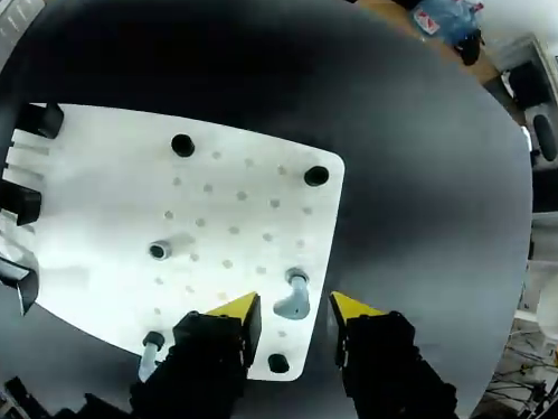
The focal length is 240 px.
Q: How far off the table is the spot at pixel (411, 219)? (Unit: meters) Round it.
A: 0.00 metres
